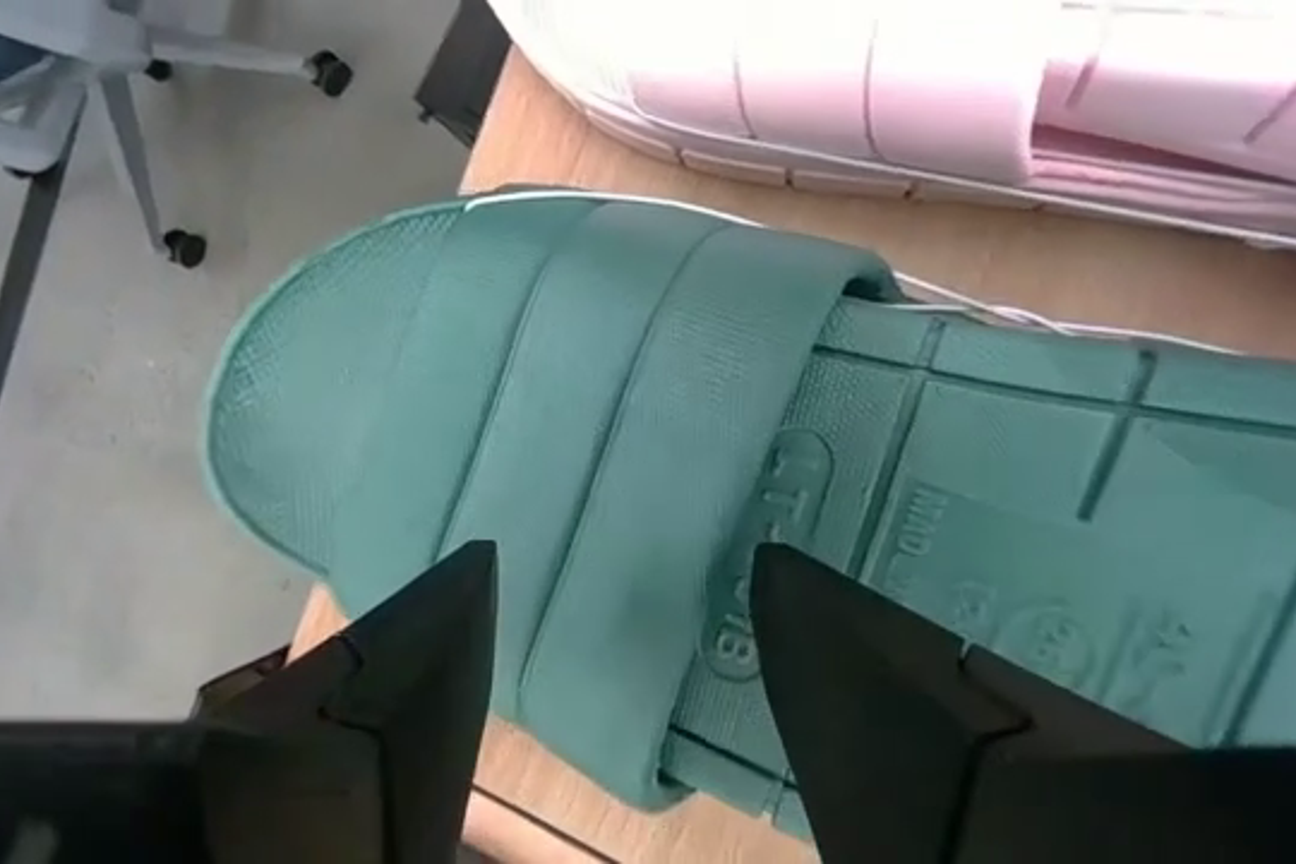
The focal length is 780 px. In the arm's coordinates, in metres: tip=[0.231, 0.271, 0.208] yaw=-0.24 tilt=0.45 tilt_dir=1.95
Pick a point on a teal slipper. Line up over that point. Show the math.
Teal slipper: pixel (577, 411)
Spot straight below the gripper: (653, 556)
Gap right in the picture ≈ -0.013 m
Gap up in the picture ≈ 0.025 m
Picture right, in the arm's axes = (cos(yaw), sin(yaw)) = (cos(-0.24), sin(-0.24)) = (0.971, -0.238)
Picture up, in the arm's axes = (-sin(yaw), cos(yaw)) = (0.238, 0.971)
Move = gap right × picture right + gap up × picture up = -0.013 × (0.971, -0.238) + 0.025 × (0.238, 0.971) = (-0.007, 0.027) m
Target = tip + move = (0.231, 0.271) + (-0.007, 0.027) = (0.224, 0.298) m
Distance to move = √((-0.007)² + 0.027²) = 0.028 m
Lined up to begin with (within 0.02 m)? 0.028 ≥ 0.02, so no
